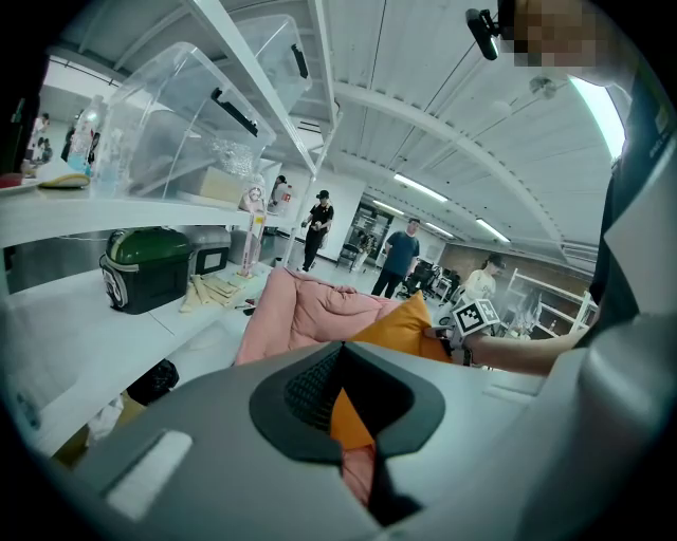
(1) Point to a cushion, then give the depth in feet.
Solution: (407, 328), 1.4ft
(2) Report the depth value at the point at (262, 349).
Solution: Around 1.4ft.
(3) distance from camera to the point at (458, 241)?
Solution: Around 15.6ft.
